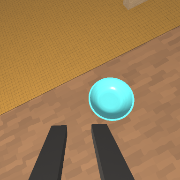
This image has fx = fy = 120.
- Which is nearer to us in this shot, point x=174, y=84 or point x=57, y=12? Reply in plain English.
- Going with point x=174, y=84.
- Which is nearer to us in this shot, the bowl at x=111, y=99 or point x=36, y=72? Reply in plain English.
- Going with the bowl at x=111, y=99.
- Which is nearer to us in this shot, point x=178, y=48 or point x=85, y=63? Reply in plain English.
- Going with point x=178, y=48.
- Which is nearer to us in this shot, point x=154, y=10 or point x=69, y=179? Reply in plain English.
- Going with point x=69, y=179.
- What distance separates the bowl at x=111, y=99 from point x=36, y=72? I need it in inches. Reply in plain English.
- About 50.6 inches, straight-line.
